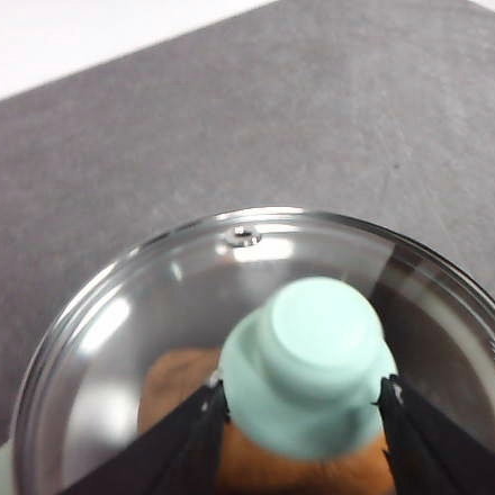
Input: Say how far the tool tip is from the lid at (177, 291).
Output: 70 mm.
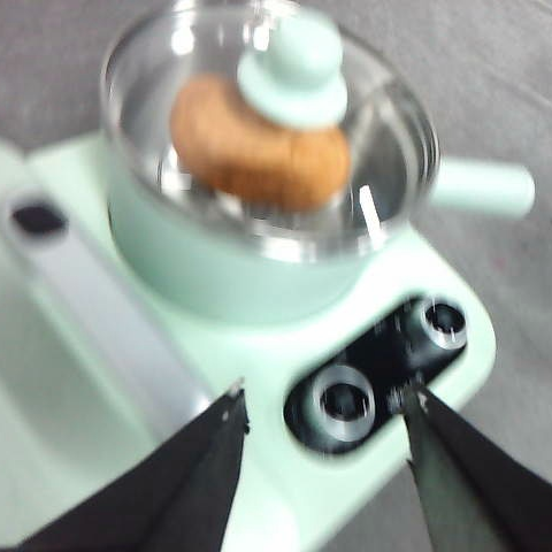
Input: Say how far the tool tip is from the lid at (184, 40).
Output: 195 mm.
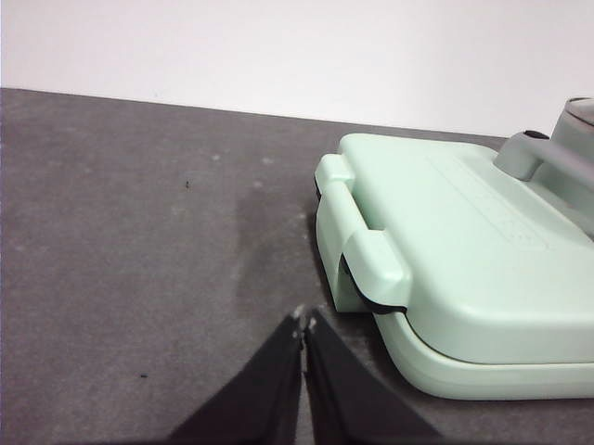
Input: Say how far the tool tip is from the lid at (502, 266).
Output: 151 mm.
